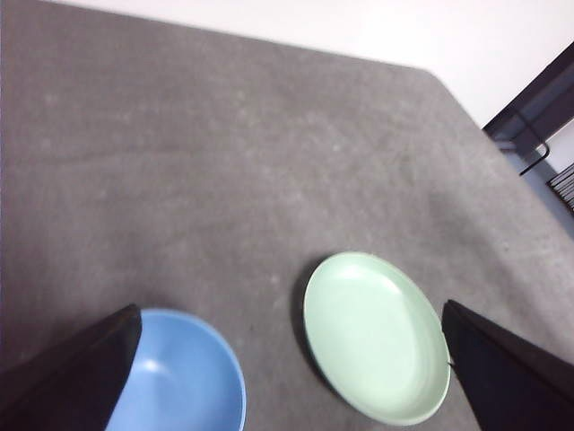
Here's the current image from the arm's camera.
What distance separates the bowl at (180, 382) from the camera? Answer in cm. 35.5
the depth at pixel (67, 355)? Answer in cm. 9.1
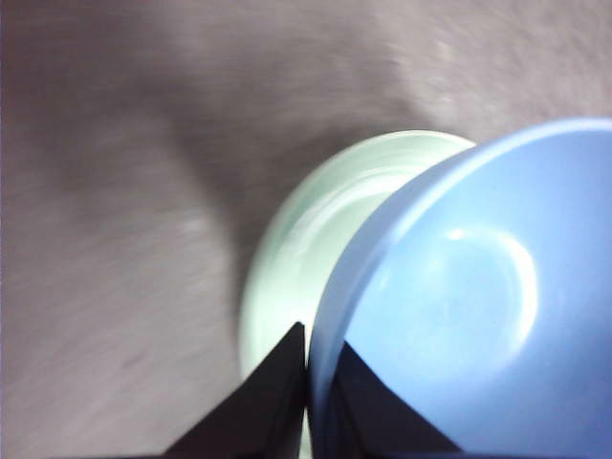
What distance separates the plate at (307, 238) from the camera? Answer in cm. 23.1
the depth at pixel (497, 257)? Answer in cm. 16.7
